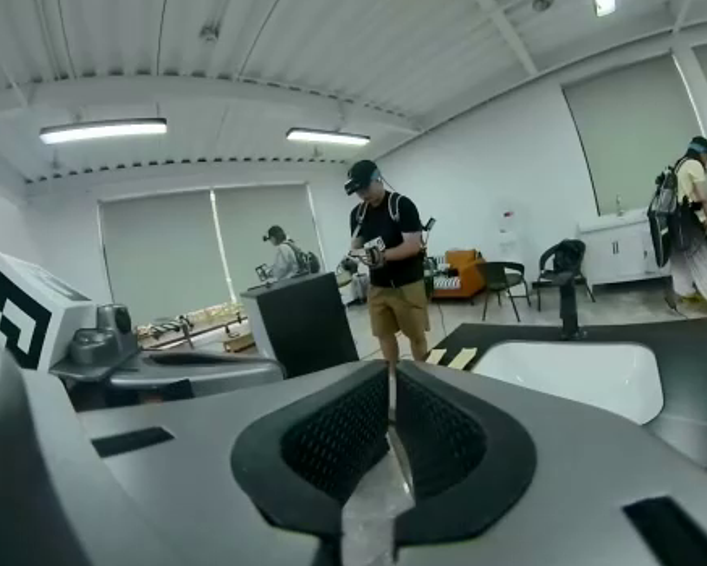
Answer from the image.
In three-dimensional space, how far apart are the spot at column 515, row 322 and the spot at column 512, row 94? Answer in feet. That's roughly 9.4 feet.
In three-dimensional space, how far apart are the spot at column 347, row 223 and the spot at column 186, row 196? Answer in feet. That's roughly 9.3 feet.
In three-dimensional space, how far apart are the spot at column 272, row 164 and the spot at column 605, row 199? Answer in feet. That's roughly 16.3 feet.
